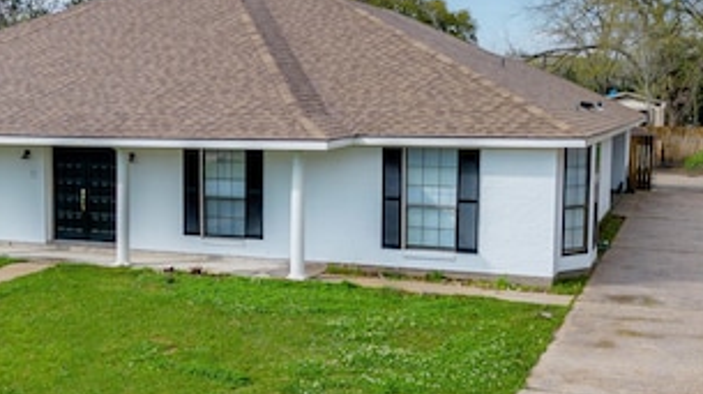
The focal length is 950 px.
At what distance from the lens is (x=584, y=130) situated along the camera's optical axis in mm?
15091

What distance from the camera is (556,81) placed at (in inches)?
1070

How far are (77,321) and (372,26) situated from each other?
999cm

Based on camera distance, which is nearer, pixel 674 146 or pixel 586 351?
pixel 586 351

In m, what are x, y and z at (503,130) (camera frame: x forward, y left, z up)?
(14.44, -2.19, 0.98)

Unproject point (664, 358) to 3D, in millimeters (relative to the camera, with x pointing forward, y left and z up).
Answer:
(10806, -3310, -1728)

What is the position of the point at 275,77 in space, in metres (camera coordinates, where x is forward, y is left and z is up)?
(16.38, 1.32, 2.07)

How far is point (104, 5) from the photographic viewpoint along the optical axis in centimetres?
2054

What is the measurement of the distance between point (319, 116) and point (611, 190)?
577 inches

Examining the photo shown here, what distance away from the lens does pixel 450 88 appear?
16014mm

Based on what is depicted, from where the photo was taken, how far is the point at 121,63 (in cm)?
1773

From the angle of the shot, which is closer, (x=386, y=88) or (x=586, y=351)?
(x=586, y=351)

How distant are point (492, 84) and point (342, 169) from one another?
295cm

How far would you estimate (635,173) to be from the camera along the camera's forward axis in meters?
30.2

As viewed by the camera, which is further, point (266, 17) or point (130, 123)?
point (266, 17)

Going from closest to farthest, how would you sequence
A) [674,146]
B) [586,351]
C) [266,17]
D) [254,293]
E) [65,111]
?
1. [586,351]
2. [254,293]
3. [65,111]
4. [266,17]
5. [674,146]

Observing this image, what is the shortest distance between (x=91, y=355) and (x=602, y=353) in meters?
5.54

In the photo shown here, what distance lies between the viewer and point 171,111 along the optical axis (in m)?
15.5

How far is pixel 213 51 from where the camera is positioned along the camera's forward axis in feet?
58.2

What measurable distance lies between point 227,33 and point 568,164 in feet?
23.0

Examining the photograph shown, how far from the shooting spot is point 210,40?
59.9ft

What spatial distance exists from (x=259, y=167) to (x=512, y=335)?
19.1 ft

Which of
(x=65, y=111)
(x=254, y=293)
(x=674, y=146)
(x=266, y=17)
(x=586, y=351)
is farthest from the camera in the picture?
(x=674, y=146)
